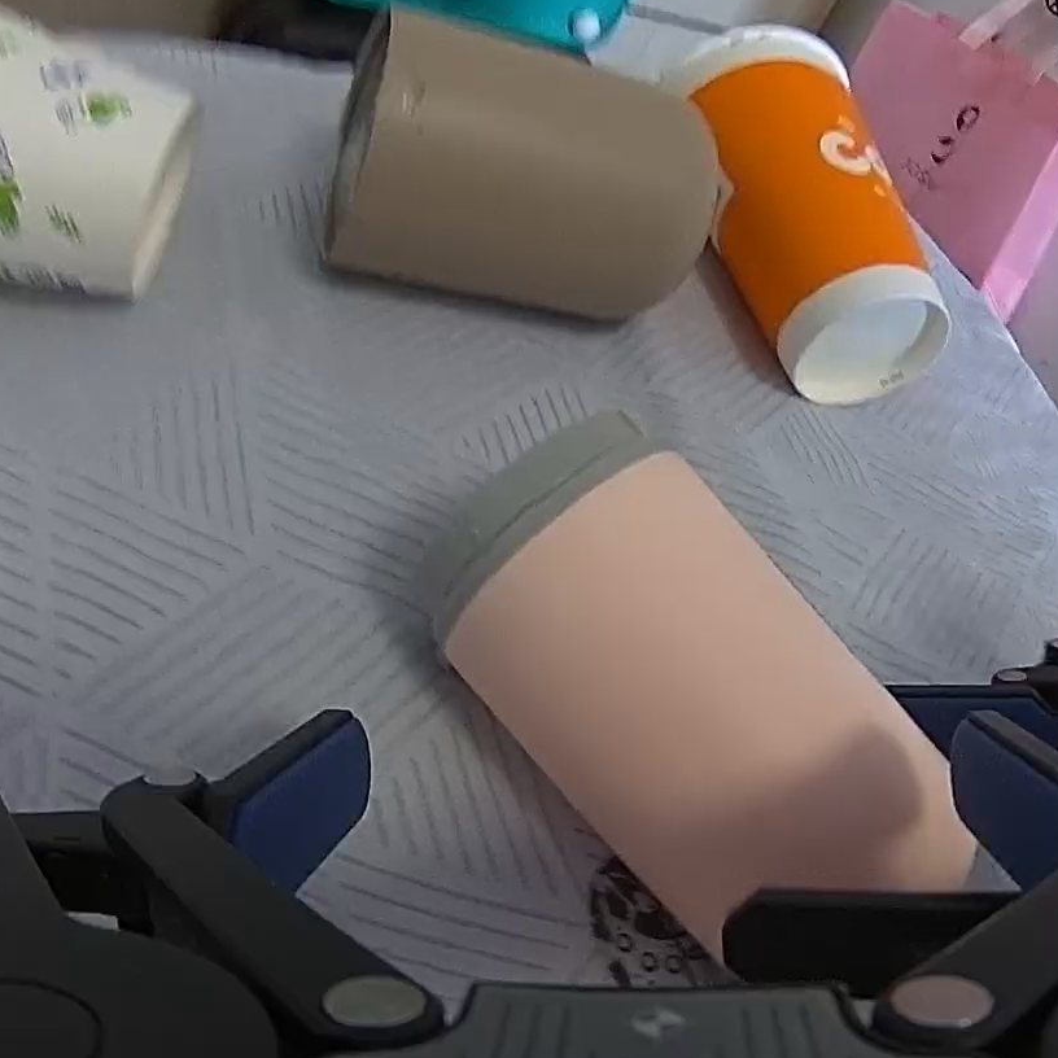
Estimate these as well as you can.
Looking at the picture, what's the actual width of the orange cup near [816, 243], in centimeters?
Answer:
Approximately 6.6 cm.
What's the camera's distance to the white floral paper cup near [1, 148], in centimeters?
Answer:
Approximately 16.5 cm.
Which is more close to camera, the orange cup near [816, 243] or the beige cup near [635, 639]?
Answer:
The beige cup.
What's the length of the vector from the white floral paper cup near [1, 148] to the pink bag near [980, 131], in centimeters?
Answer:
Approximately 93.5 cm.
